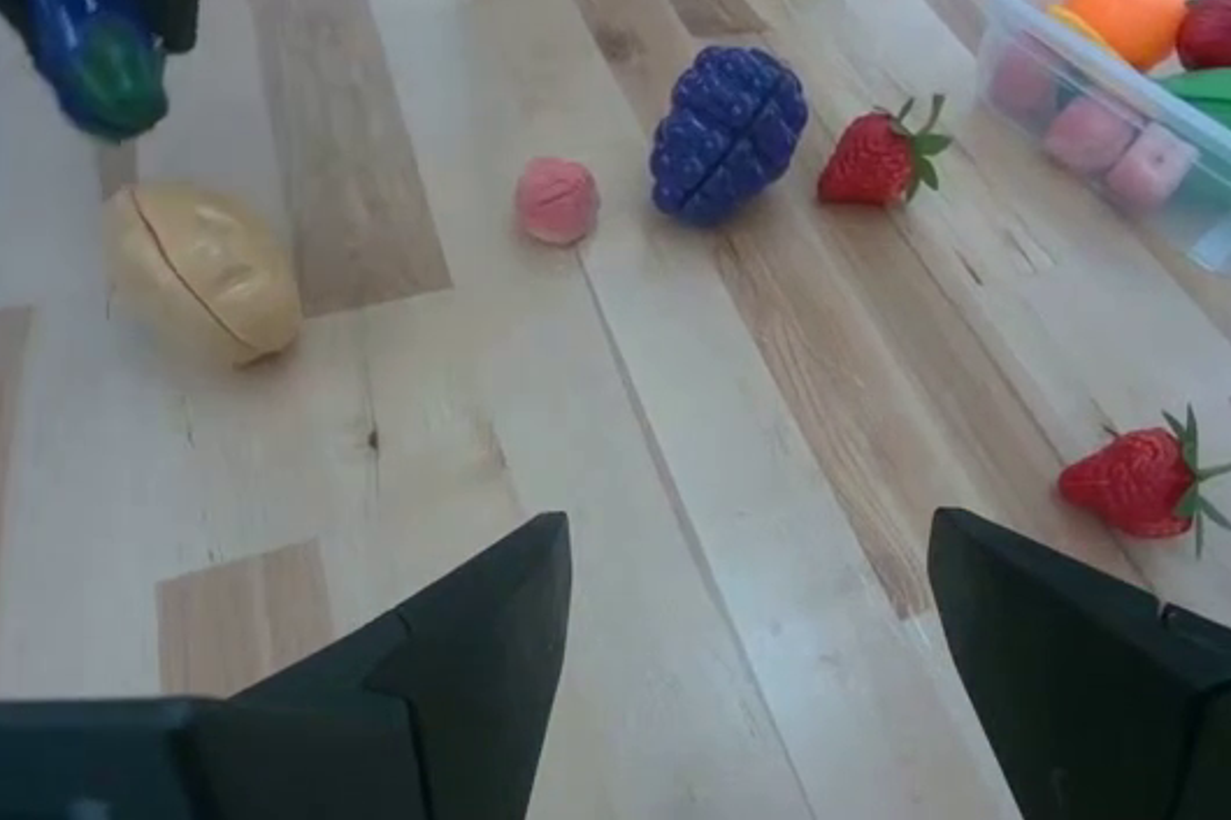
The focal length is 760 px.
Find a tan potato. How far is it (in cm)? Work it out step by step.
Pixel: (196, 256)
Edge pixels: (166, 338), (234, 203)
Apparent size = sqrt((234 - 166)**2 + (338 - 203)**2) = 151 px
Real size ~ 4.1 cm
Depth = focal length * real size / apparent size = 760 * 4.1 / 151 = 20.6 cm
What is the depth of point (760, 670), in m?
0.194
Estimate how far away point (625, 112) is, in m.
0.304
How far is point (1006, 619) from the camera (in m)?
0.085
